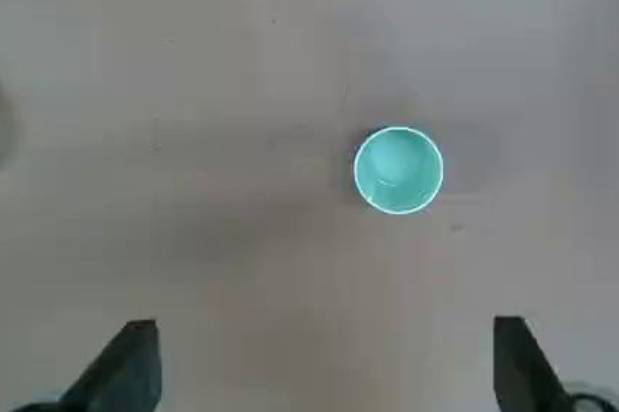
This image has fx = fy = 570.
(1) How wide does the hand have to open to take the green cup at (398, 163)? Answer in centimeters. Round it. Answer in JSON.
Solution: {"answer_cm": 8}
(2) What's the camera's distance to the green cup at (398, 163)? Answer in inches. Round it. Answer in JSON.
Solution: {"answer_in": 22}
